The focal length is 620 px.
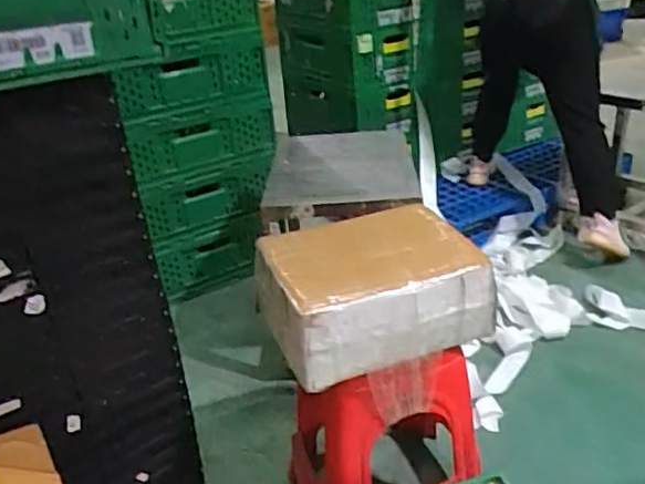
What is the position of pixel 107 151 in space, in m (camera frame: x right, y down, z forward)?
(-0.350, -0.148, 1.013)

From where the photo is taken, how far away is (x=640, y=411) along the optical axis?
1591 mm

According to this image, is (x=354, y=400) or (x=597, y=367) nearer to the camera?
(x=354, y=400)

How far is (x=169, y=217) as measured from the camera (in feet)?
7.111

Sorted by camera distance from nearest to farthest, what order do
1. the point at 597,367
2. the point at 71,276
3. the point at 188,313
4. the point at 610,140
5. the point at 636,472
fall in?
the point at 71,276 < the point at 636,472 < the point at 597,367 < the point at 188,313 < the point at 610,140

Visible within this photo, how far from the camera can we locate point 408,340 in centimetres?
105.8

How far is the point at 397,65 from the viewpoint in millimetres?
2356

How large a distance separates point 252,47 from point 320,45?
491 millimetres

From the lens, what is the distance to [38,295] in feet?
3.265

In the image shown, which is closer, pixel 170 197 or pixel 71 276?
pixel 71 276

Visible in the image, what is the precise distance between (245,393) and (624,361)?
3.519 ft

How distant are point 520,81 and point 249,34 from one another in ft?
3.470

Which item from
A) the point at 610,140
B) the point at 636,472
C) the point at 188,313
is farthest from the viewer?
the point at 610,140

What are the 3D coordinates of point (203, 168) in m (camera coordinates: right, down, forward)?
(-0.421, -0.257, 2.184)

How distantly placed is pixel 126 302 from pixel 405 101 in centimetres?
161.6

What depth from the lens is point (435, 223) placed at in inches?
46.77

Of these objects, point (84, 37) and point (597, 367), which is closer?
point (84, 37)

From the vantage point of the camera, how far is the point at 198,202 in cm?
216.1

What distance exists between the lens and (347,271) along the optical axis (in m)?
1.140

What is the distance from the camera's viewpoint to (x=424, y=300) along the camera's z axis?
102.8cm

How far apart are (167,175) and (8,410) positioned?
1.217 meters

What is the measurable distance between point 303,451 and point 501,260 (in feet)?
3.884

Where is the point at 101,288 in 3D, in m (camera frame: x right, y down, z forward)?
(-0.377, 0.079, 1.055)
